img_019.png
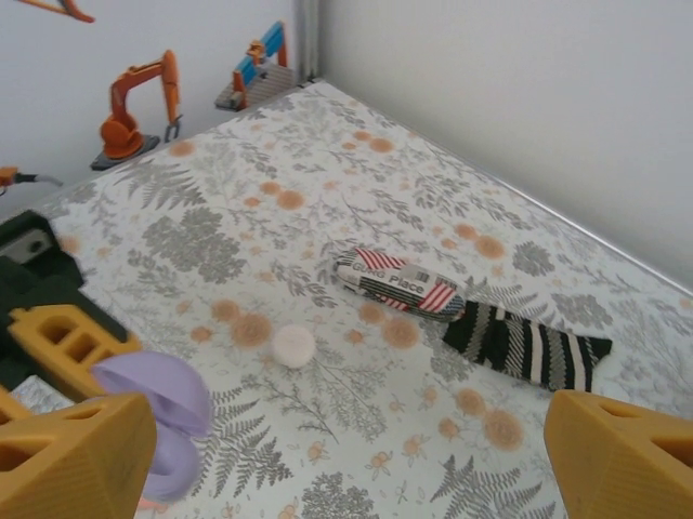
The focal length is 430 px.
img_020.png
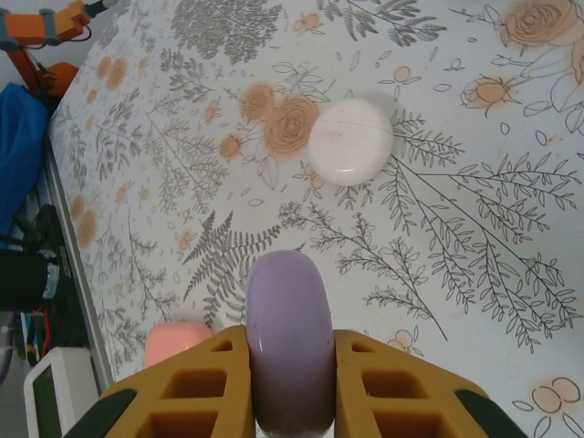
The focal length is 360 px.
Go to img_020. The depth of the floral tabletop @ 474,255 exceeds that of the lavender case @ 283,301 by 8.4 centimeters.
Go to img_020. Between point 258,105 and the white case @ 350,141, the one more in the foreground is the white case @ 350,141.
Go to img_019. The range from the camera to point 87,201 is 60.7 centimeters.
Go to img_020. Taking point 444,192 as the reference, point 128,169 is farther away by 17.8 centimeters.
